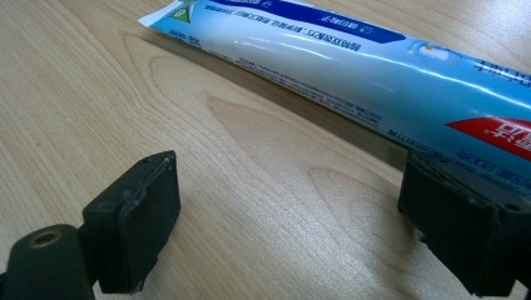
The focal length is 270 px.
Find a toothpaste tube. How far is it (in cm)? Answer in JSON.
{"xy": [445, 101], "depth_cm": 8.9}
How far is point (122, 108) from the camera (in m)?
0.127
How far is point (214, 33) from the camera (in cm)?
12.6
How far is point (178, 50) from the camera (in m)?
0.146
